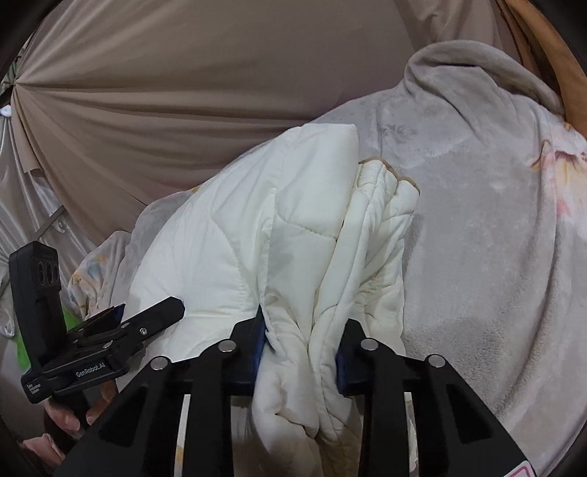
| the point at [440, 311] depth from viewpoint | 13 cm |
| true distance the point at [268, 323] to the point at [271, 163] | 10 cm |
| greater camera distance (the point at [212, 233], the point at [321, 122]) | the point at [321, 122] |
